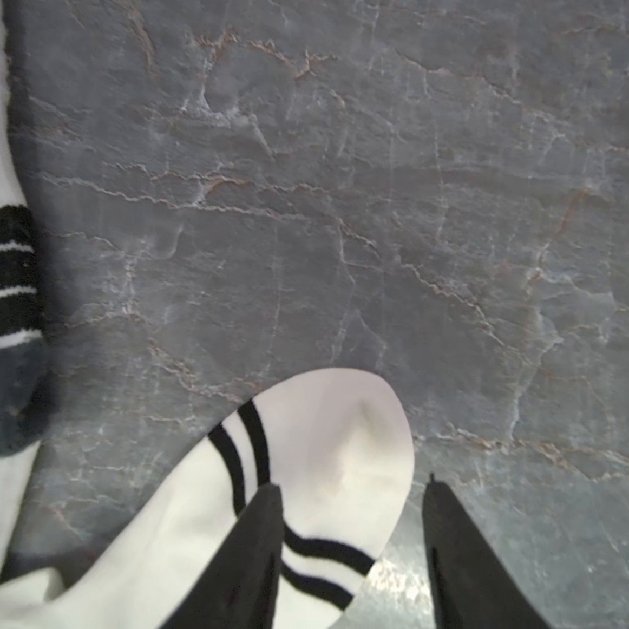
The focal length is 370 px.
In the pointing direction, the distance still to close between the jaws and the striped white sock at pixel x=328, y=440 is 0.03 m.
